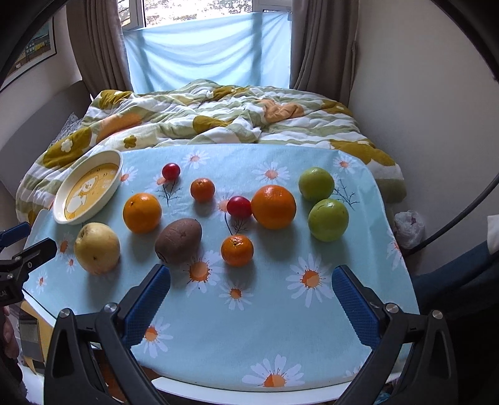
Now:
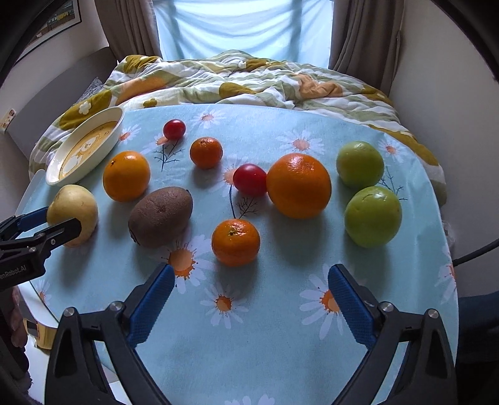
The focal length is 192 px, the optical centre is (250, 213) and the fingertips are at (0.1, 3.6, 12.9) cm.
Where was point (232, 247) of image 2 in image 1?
[236, 255]
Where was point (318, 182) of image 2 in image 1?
[286, 203]
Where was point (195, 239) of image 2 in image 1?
[206, 253]
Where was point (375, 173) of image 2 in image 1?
[327, 188]
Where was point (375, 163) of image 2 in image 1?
[326, 181]
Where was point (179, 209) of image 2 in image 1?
[195, 233]
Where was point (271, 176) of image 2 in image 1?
[254, 204]
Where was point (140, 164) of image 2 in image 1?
[153, 203]
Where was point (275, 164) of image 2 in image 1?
[255, 195]
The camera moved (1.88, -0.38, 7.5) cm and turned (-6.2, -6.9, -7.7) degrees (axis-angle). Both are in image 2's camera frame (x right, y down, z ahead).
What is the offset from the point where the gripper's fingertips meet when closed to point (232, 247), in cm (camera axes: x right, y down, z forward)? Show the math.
Same point in image 1: (236, 255)
Lens distortion: small
Corrected for the turn = (236, 255) rotated by (6.2, 6.9, 7.7) degrees = (255, 233)
Parallax in x = 255 − 232 = 23 px
Pixels from centre = 255 − 250 = 5 px
Depth = (focal length × move right − pixels from centre × move ahead) ÷ parallax = (192 × 1.88 − 5 × 7.5) ÷ 23 = (360.96 − 37.5) ÷ 23 = 323.46 ÷ 23 = 14.1 cm
Right of the camera = (x − centre x) × depth ÷ focal length = (232 − 250) × 14.1 ÷ 192 = -1.3 cm
Down from the camera = (y − centre y) × depth ÷ focal length = (247 − 213) × 14.1 ÷ 192 = 2.5 cm
Offset = (right, down, depth) − fingertips = (-1.3, 2.5, 14.1) − (0.1, 3.6, 12.9) = (-1.4, -1.1, 1.2) cm
Would closing now pinch that exact spot? maybe
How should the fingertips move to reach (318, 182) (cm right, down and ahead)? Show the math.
Same point in image 1: (286, 203)
Lens distortion: small
Corrected for the turn = (286, 203) rotated by (6.2, 6.9, 7.7) degrees = (314, 188)
Parallax in y = 188 − 182 = 6 px, too small to triangulate
Depth by eye ≈ 14.1 cm
Right of the camera ≈ 5.3 cm
Down from the camera ≈ -2.4 cm
Offset = (right, down, depth) − fingertips = (5.3, -2.4, 14.1) − (0.1, 3.6, 12.9) = (5.2, -6.0, 1.2) cm
Would closing now pinch that exact spot? no
